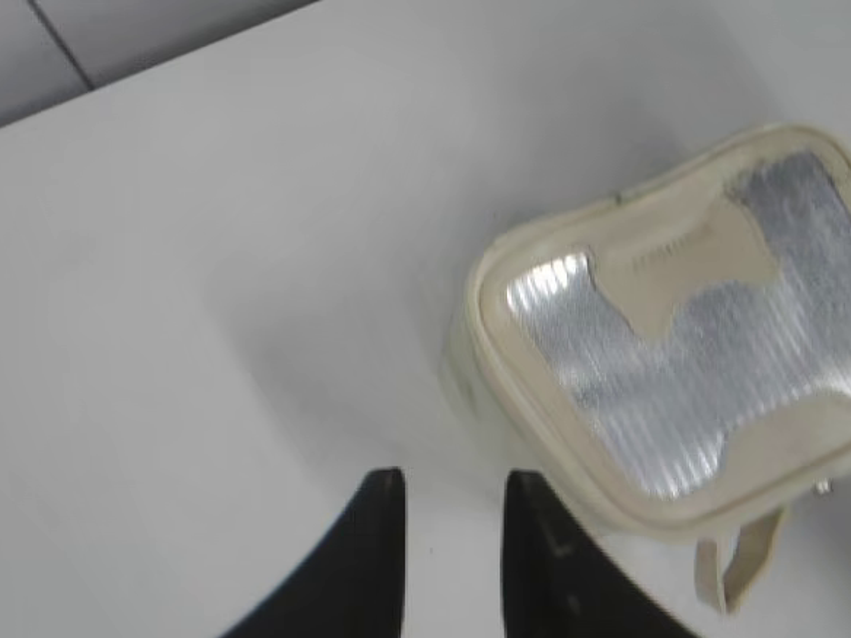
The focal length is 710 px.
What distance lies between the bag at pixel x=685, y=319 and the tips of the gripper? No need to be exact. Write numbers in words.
Nineteen centimetres
